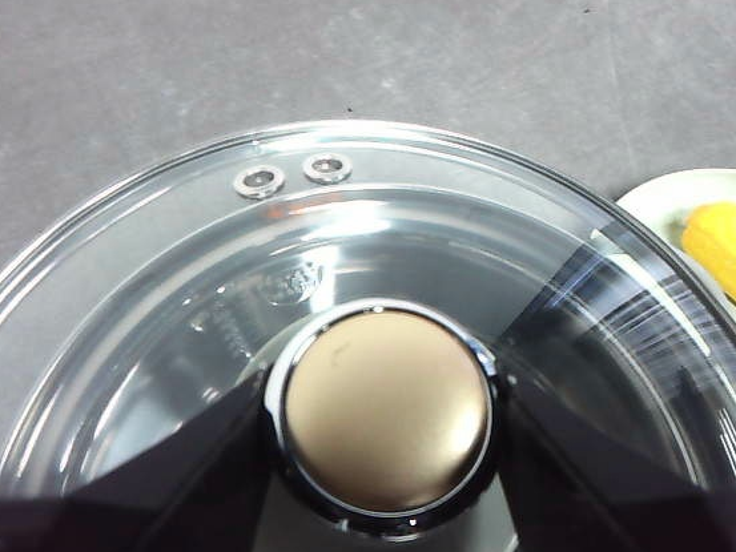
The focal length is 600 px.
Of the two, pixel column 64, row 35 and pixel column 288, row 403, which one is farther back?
Pixel column 64, row 35 is further away.
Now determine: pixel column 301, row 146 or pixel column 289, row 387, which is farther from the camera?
It's pixel column 301, row 146.
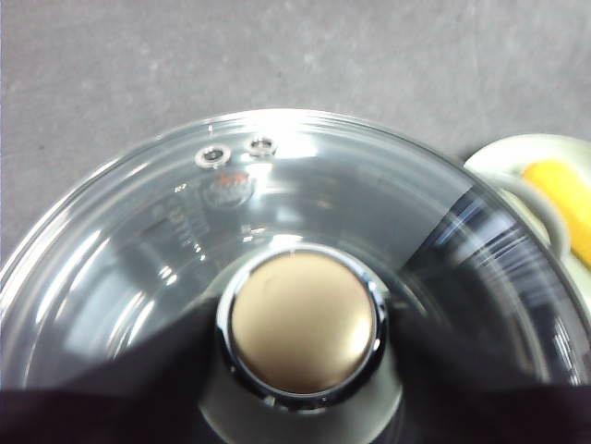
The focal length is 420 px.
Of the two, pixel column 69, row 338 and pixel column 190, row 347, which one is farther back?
Pixel column 69, row 338 is further away.
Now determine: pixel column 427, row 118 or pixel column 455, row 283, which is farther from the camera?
It's pixel column 427, row 118.
